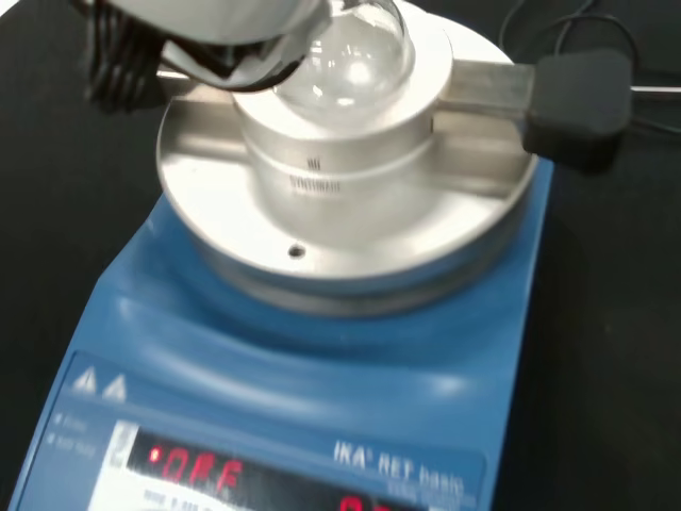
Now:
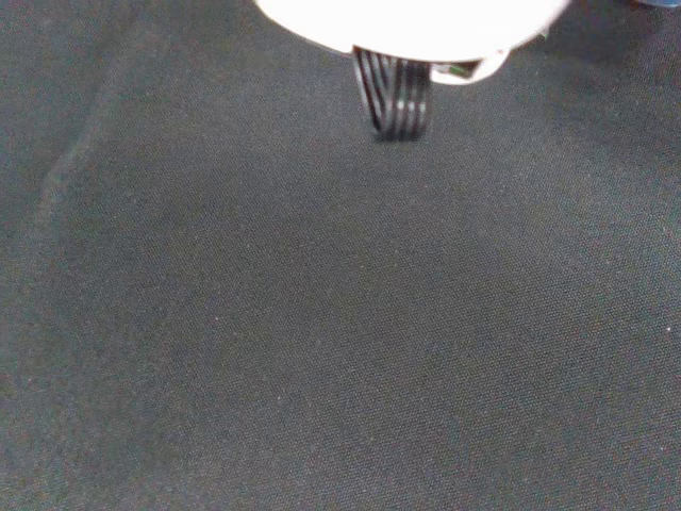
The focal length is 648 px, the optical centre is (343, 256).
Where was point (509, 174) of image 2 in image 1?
out of view
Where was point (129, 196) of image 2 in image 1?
out of view
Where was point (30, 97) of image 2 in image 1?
out of view
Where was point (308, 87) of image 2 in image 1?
out of view
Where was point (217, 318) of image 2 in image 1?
out of view
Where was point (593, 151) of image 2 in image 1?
out of view
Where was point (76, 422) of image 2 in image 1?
out of view
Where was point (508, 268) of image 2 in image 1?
out of view
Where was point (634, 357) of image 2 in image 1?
out of view
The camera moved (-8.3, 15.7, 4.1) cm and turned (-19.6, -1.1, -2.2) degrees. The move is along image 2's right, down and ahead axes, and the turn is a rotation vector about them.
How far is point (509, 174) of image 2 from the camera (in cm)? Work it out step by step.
Match in image 1: out of view, so can't triangulate
Depth: about 19.9 cm
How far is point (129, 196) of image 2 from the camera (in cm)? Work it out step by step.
Match in image 1: out of view, so can't triangulate
Depth: about 20.3 cm
